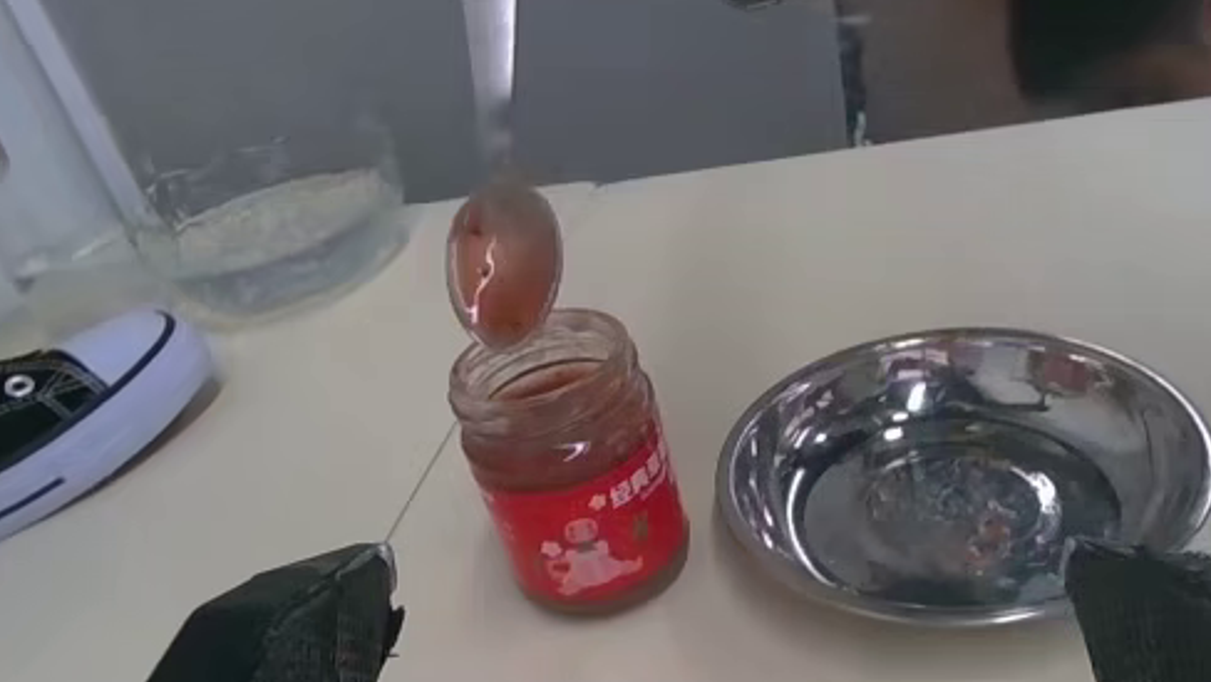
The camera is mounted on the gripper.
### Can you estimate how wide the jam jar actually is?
0.055 m or so.

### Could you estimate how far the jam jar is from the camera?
It's roughly 0.268 m from the lens.

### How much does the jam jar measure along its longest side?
close to 0.086 m

